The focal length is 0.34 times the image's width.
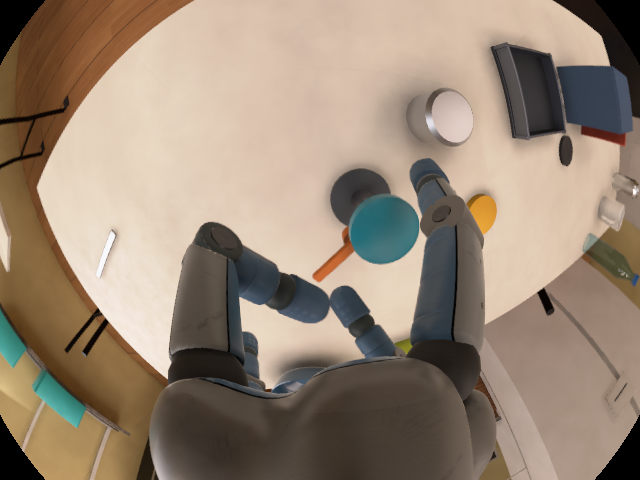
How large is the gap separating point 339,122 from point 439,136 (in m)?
0.112

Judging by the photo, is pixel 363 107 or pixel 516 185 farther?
pixel 516 185

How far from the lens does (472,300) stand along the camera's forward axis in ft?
0.154

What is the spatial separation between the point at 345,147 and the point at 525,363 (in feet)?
5.242

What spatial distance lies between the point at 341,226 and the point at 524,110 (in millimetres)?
329

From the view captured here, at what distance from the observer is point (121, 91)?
173mm

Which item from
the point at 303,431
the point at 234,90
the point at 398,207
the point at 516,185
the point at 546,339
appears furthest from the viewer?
the point at 546,339

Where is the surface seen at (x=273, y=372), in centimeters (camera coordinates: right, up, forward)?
(-10.7, -30.4, 43.4)

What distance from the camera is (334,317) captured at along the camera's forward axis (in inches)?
13.97

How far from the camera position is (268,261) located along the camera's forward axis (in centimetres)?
9.9

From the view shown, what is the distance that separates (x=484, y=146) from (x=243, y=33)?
0.353 metres

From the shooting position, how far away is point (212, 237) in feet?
0.254

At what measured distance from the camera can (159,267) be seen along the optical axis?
0.992ft

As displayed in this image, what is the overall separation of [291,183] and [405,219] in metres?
0.146

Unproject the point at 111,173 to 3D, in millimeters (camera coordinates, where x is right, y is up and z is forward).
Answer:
(-332, 106, 226)

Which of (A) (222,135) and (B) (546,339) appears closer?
(A) (222,135)

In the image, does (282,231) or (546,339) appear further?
(546,339)

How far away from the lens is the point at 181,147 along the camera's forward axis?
22.6 centimetres

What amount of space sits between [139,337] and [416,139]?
2.355 feet

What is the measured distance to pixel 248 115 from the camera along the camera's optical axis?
8.55 inches

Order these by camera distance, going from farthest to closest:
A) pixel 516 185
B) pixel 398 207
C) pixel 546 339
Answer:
pixel 546 339
pixel 516 185
pixel 398 207

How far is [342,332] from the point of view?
373 mm

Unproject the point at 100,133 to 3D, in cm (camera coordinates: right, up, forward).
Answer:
(-35.2, 17.1, 19.4)
